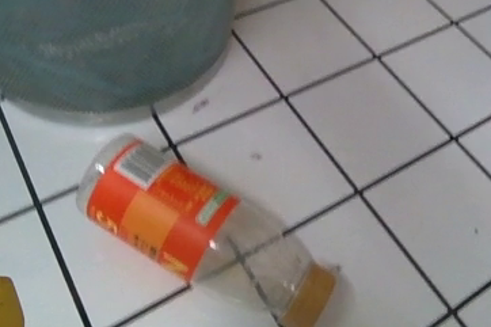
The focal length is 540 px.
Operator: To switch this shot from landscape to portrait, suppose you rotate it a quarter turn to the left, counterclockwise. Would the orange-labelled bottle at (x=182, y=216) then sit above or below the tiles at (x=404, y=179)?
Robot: below
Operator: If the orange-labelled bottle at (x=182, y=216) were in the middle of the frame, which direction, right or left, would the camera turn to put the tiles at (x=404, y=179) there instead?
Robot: right
